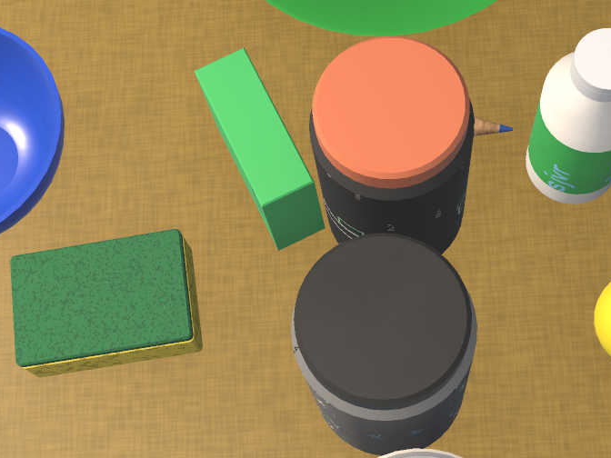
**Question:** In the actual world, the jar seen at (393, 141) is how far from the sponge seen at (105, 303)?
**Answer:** 18.5 cm

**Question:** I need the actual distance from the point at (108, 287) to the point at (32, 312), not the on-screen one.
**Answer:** 4.1 cm

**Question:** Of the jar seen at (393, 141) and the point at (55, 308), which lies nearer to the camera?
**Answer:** the jar seen at (393, 141)

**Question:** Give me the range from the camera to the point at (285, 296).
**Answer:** 58.7 cm

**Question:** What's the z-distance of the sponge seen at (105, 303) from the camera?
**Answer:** 55.9 cm

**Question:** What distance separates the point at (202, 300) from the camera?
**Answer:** 59.0 cm

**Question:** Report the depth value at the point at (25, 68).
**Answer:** 61.2 cm

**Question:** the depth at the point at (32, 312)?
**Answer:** 56.1 cm

